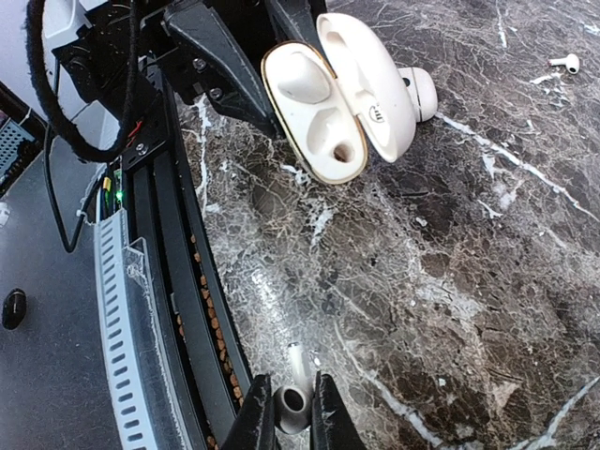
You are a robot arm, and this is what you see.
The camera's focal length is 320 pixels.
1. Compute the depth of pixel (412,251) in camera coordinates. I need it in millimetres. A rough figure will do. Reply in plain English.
From the viewpoint of this photo, pixel (412,251) is 183mm away.
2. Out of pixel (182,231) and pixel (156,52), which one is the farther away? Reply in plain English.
When pixel (182,231) and pixel (156,52) are compared by camera distance, the farther is pixel (182,231).
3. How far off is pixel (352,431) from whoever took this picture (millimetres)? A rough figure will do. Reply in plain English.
Pixel (352,431) appears at a camera distance of 61mm.
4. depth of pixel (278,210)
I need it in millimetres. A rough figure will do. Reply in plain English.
The depth of pixel (278,210) is 230mm.
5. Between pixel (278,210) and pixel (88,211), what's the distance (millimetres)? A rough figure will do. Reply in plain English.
The Euclidean distance from pixel (278,210) to pixel (88,211) measures 247mm.
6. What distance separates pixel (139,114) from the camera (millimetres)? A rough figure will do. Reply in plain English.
Relative to the camera, pixel (139,114) sits at a depth of 344mm.
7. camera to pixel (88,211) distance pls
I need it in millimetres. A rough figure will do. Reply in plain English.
The z-distance from the camera to pixel (88,211) is 325mm.
